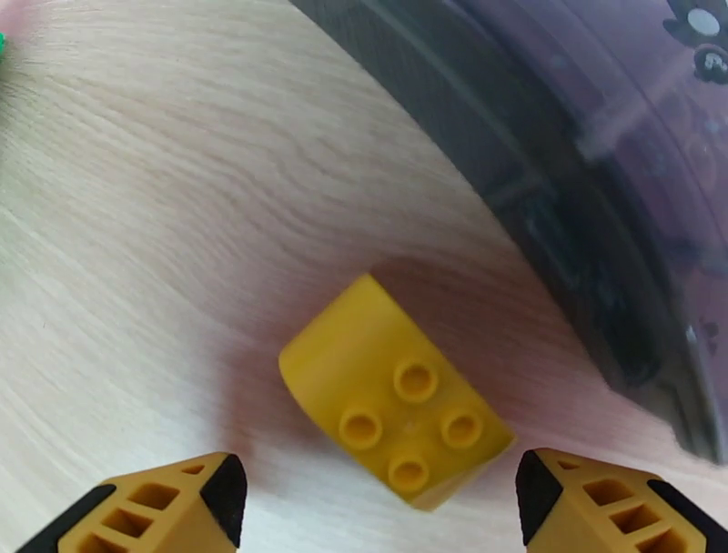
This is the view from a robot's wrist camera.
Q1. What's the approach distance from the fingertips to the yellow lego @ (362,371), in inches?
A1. 0.3 inches

